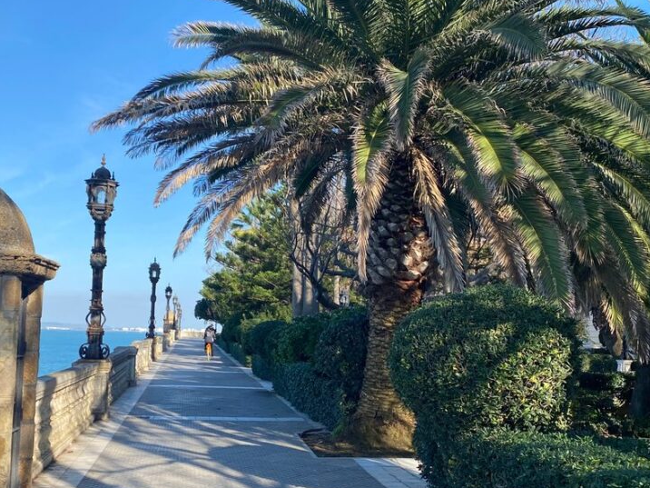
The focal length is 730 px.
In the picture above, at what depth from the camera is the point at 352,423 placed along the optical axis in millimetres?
10756

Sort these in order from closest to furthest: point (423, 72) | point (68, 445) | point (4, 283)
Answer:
point (4, 283) < point (423, 72) < point (68, 445)

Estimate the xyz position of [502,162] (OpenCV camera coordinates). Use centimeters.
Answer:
(192, -88, 816)

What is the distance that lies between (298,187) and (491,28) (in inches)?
197

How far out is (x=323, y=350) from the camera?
1329cm

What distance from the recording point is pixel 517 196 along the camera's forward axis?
9466 mm

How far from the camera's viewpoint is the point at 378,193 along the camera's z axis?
8.71m

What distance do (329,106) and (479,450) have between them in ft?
17.9

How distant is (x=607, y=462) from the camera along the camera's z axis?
4.90 metres

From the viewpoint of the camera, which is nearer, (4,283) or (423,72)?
(4,283)

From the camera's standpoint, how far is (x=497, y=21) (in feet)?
27.0

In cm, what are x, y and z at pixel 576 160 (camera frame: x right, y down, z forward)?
(300, -99, 903)

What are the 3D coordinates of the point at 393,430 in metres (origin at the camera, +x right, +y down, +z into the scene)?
(0.98, 2.67, 10.44)

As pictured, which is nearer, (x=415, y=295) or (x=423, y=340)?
(x=423, y=340)

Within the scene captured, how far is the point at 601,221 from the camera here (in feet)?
30.3

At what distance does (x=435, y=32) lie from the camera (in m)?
9.41

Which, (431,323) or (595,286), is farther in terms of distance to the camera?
(595,286)

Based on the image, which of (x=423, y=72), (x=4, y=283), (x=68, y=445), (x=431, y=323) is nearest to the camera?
(x=4, y=283)

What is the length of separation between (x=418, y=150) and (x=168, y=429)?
254 inches

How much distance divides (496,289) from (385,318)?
3279 millimetres

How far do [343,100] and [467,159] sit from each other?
1919 millimetres

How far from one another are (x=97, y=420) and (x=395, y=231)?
6935mm

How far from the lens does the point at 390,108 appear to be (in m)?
8.45
